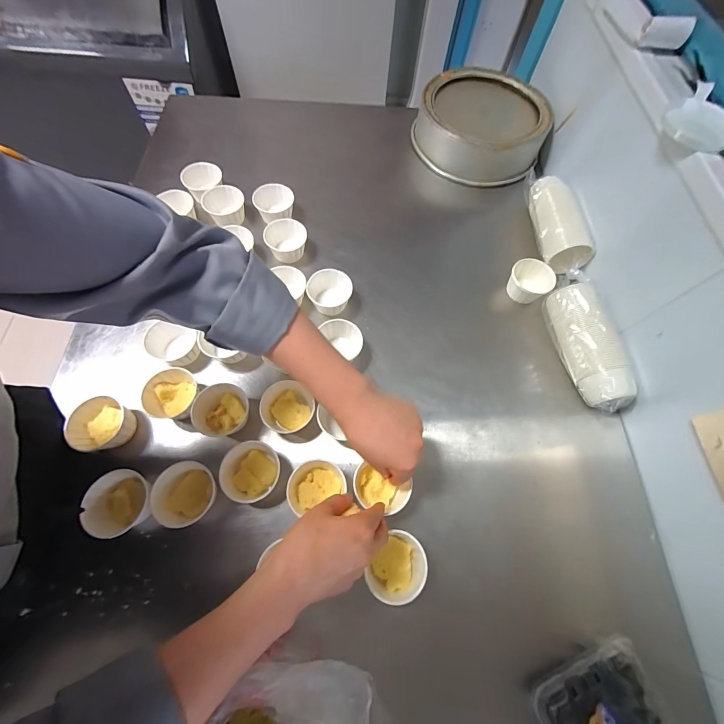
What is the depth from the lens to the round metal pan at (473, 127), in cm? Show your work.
Edges: (411, 128), (552, 128)
True size across the line of sight ≈ 28.3 cm
Size in the image = 552 - 411 = 141 px
Focal length ≈ 320 px
Depth = focal length × true size / size in the image = 320 × 28.3 / 141 = 64.2 cm
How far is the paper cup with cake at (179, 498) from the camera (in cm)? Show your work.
Edges: (183, 461), (183, 528)
True size across the line of sight ≈ 7.7 cm
Size in the image = 528 - 461 = 67 px
Depth = focal length × true size / size in the image = 320 × 7.7 / 67 = 36.8 cm
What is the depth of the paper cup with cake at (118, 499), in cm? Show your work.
Edges: (80, 504), (148, 504)
True size across the line of sight ≈ 7.8 cm
Size in the image = 148 - 80 = 68 px
Depth = focal length × true size / size in the image = 320 × 7.8 / 68 = 36.7 cm
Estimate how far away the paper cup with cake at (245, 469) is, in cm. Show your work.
Edges: (249, 441), (249, 504)
True size across the line of sight ≈ 7.6 cm
Size in the image = 504 - 441 = 63 px
Depth = focal length × true size / size in the image = 320 × 7.6 / 63 = 38.6 cm
